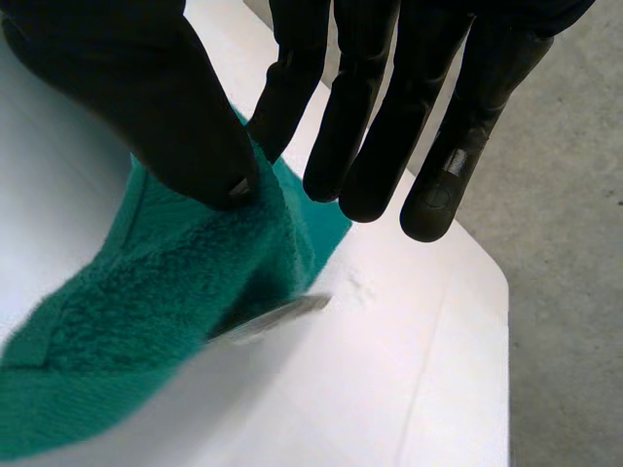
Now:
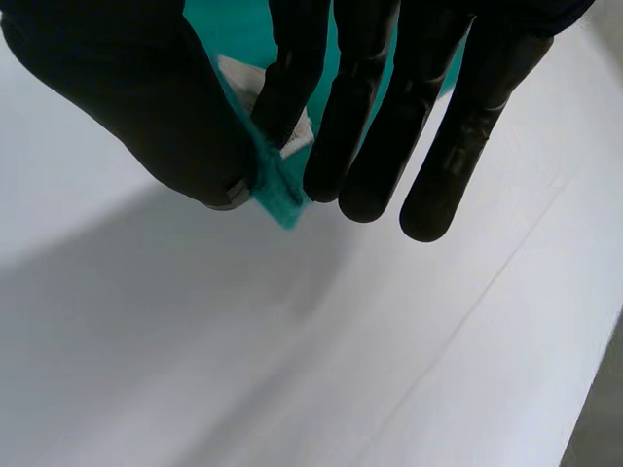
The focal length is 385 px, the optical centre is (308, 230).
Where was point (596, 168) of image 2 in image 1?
[457, 291]
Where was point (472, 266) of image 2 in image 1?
[385, 418]
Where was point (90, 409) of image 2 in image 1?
out of view
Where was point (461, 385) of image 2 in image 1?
out of view
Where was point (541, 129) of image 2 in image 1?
[410, 271]
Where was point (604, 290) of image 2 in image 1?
[492, 400]
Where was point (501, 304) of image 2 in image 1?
[417, 447]
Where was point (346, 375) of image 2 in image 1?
out of view
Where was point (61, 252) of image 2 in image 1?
out of view
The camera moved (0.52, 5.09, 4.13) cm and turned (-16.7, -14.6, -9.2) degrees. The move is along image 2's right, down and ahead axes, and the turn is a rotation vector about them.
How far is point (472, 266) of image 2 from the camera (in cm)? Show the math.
Same point in image 1: (385, 418)
Lens distortion: small
With the camera's turn undone = (385, 418) rotated by (16.7, 14.6, 9.2) degrees = (459, 319)
Shift in y = 319 − 266 = 53 px
Pixels from centre = 319 − 230 = 89 px
Depth = (focal length × move down − pixels from centre × move ahead) ÷ shift = (385 × 5.09 − 89 × 4.13) ÷ 53 = (1959.65 − 367.57) ÷ 53 = 1592.08 ÷ 53 = 30.0 cm
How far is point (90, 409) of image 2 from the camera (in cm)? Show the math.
Same point in image 1: out of view, so can't triangulate
Depth by eye ≈ 17.1 cm
